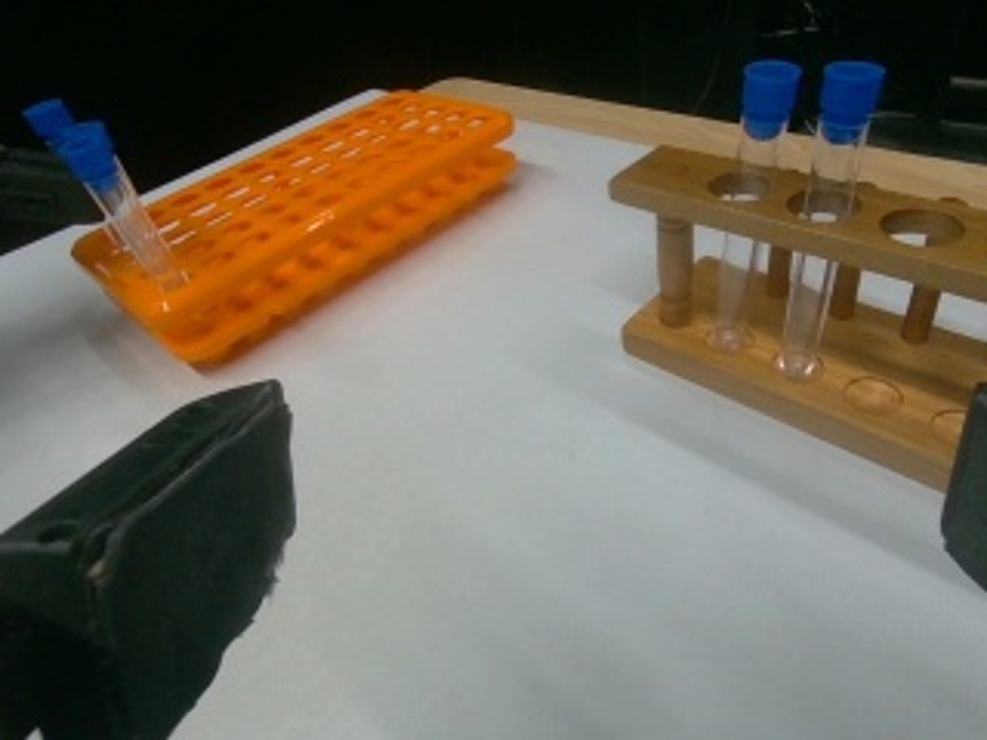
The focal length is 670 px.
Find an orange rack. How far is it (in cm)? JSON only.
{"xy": [279, 229], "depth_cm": 34.6}
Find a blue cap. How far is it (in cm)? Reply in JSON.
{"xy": [769, 75], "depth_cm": 19.9}
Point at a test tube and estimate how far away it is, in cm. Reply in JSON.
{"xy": [849, 78], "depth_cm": 18.7}
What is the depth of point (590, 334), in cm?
31.9
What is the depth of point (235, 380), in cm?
33.4
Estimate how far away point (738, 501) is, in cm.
23.6
